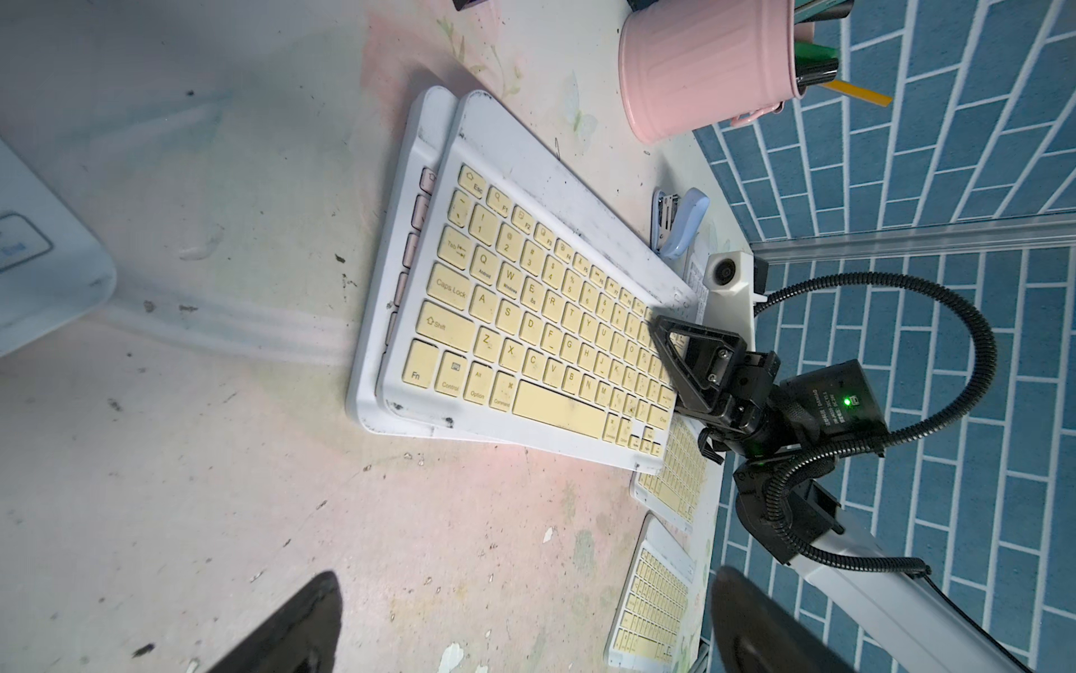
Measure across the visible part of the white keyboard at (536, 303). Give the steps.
Real size ≈ 15.7 cm
Endpoints: (508, 441), (564, 167)
Size in pixels = √((564 - 508)² + (441 - 167)²) = 280 px
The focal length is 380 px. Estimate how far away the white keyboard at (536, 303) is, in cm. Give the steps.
Distance = focal length · real size / size in pixels = 380 · 15.7 / 280 = 21.3 cm
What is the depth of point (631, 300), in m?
0.290
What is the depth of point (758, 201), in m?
0.599
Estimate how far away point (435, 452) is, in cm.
20.0
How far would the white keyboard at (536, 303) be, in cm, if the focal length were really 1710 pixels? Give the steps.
Distance = focal length · real size / size in pixels = 1710 · 15.7 / 280 = 95.9 cm
